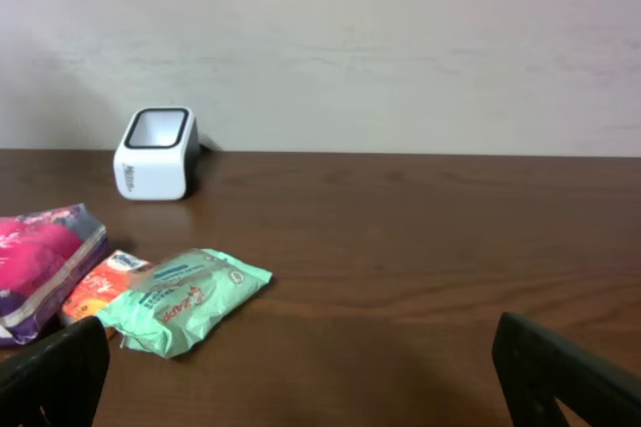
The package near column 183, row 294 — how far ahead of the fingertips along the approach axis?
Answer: 6.8in
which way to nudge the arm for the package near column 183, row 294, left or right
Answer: left
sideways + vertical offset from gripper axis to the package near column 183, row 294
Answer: left by 3.4in; down by 4.4in
